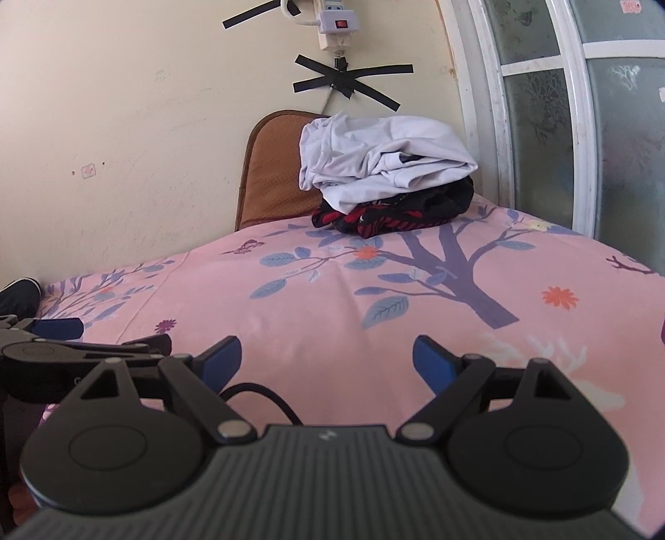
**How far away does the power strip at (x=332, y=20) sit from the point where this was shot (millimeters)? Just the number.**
341

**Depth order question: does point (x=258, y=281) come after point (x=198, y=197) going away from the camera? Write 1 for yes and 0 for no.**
0

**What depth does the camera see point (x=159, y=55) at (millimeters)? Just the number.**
345

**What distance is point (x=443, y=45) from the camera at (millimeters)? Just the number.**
417

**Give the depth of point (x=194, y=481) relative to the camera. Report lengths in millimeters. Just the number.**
41

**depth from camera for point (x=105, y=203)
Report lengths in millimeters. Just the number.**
404

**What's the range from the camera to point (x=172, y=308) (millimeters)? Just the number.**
307

